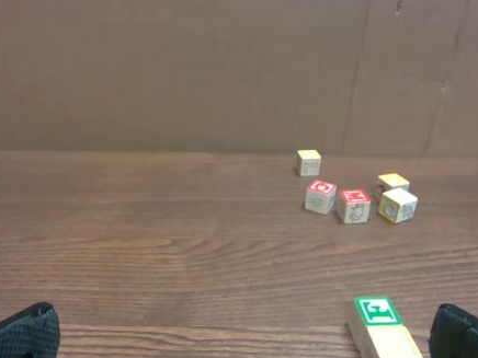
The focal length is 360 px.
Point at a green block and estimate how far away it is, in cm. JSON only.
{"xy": [378, 313], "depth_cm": 27.5}
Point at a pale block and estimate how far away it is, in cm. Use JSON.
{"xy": [352, 200], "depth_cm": 42.2}
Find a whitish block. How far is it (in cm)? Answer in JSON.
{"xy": [320, 196], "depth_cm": 44.5}
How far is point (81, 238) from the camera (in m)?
0.404
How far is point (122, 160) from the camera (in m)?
0.589
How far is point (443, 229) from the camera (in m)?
0.429
